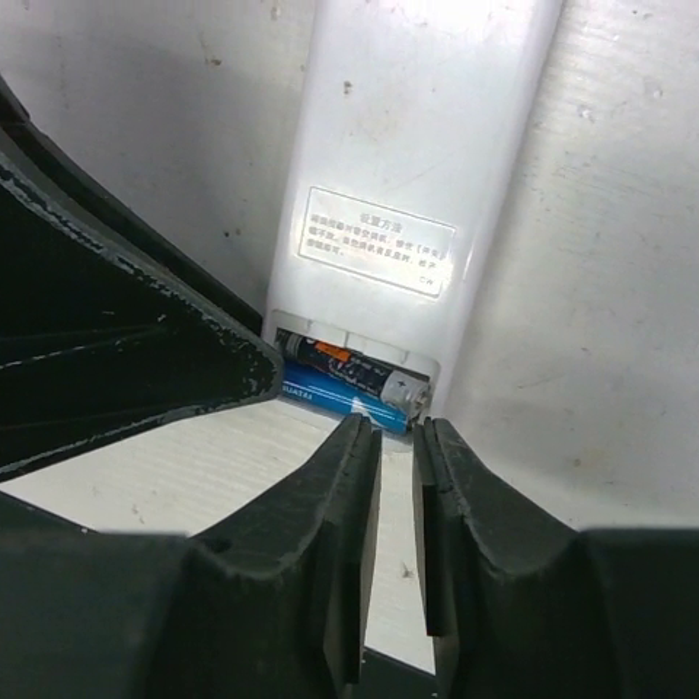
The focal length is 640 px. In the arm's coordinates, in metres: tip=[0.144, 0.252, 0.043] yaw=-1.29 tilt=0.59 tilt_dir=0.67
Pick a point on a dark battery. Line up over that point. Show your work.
Dark battery: at (379, 379)
Where the gripper would land: (416, 390)
Gap right in the image ≈ -0.010 m
Gap up in the image ≈ 0.003 m
Image right, in the arm's axes = (cos(yaw), sin(yaw)) = (cos(-1.29), sin(-1.29)) = (0.277, -0.961)
Image up, in the arm's axes = (-sin(yaw), cos(yaw)) = (0.961, 0.277)
Move = gap right × image right + gap up × image up = -0.010 × (0.277, -0.961) + 0.003 × (0.961, 0.277) = (0.000, 0.010) m
New position = tip + move = (0.144, 0.252) + (0.000, 0.010) = (0.144, 0.262) m
Length of the move = √(0.000² + 0.010²) = 0.010 m
Lined up to begin with (within 0.02 m)? 0.010 < 0.02, so yes
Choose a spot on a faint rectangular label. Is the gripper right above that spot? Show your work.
Faint rectangular label: at (374, 241)
Where the gripper would land: (416, 390)
Gap right in the image ≈ -0.010 m
Gap up in the image ≈ 0.040 m
Image right, in the arm's axes = (cos(yaw), sin(yaw)) = (cos(-1.29), sin(-1.29)) = (0.277, -0.961)
Image up, in the arm's axes = (-sin(yaw), cos(yaw)) = (0.961, 0.277)
Move = gap right × image right + gap up × image up = -0.010 × (0.277, -0.961) + 0.040 × (0.961, 0.277) = (0.036, 0.021) m
New position = tip + move = (0.144, 0.252) + (0.036, 0.021) = (0.180, 0.273) m
Length of the move = √(0.036² + 0.021²) = 0.042 m
Lined up (within 0.02 m)? 0.042 ≥ 0.02, so no
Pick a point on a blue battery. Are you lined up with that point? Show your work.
Blue battery: at (310, 386)
Where the gripper would land: (416, 390)
Gap right in the image ≈ -0.031 m
Gap up in the image ≈ -0.002 m
Image right, in the arm's axes = (cos(yaw), sin(yaw)) = (cos(-1.29), sin(-1.29)) = (0.277, -0.961)
Image up, in the arm's axes = (-sin(yaw), cos(yaw)) = (0.961, 0.277)
Move = gap right × image right + gap up × image up = -0.031 × (0.277, -0.961) + (-0.002) × (0.961, 0.277) = (-0.011, 0.029) m
New position = tip + move = (0.144, 0.252) + (-0.011, 0.029) = (0.133, 0.281) m
Length of the move = √((-0.011)² + 0.029²) = 0.031 m
Lined up (within 0.02 m)? 0.031 ≥ 0.02, so no
